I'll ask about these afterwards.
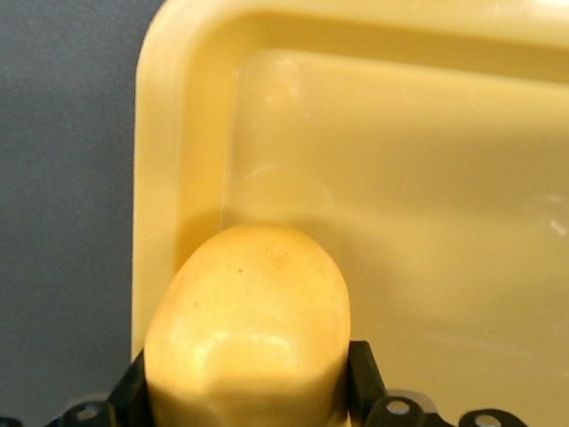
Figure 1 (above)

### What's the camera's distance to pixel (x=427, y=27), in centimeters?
13.6 centimeters

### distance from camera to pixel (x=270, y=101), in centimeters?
16.0 centimeters

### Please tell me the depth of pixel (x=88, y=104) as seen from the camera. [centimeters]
16.9 centimeters

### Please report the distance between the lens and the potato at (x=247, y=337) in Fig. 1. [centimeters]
12.1 centimeters

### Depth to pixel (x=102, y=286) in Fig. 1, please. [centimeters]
19.2 centimeters

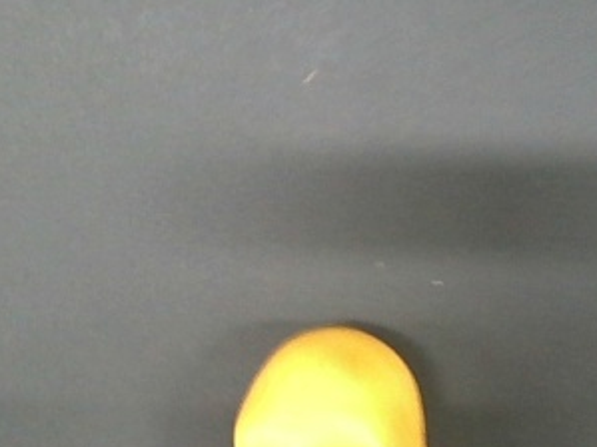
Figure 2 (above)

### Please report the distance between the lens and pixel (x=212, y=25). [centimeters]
23.8 centimeters

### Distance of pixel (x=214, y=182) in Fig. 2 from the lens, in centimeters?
24.8 centimeters

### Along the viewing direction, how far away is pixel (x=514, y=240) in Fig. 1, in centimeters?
17.2 centimeters

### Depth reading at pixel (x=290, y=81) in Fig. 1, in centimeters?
15.8 centimeters

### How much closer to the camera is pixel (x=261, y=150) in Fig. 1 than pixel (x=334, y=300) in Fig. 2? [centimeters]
8.6 centimeters

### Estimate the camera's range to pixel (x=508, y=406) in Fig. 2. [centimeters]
25.3 centimeters

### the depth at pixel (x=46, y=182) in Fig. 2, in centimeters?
25.3 centimeters

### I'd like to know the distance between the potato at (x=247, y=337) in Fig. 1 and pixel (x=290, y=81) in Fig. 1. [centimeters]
8.4 centimeters

